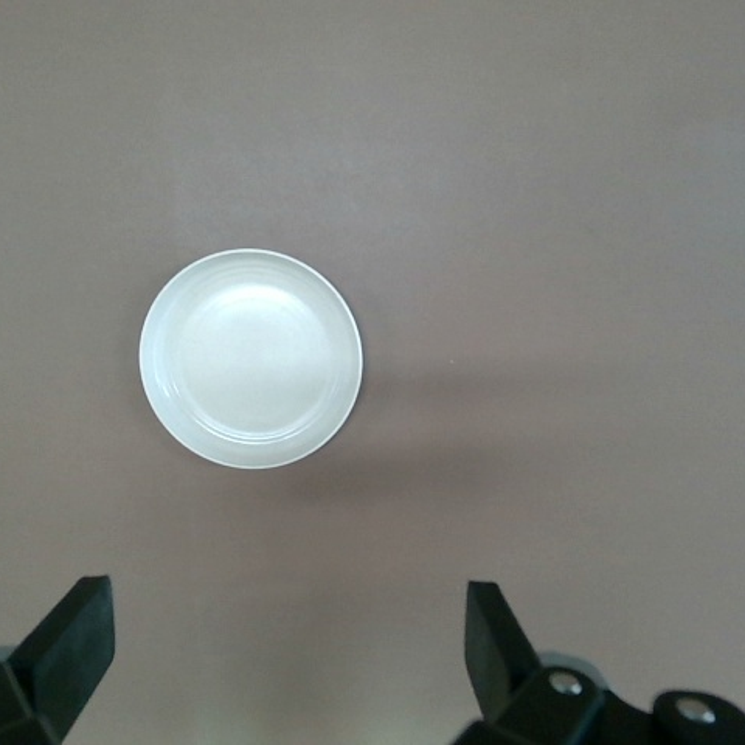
Can I get the width of the beige plate?
Answer: about 19.9 cm
depth of the beige plate
Answer: about 55.2 cm
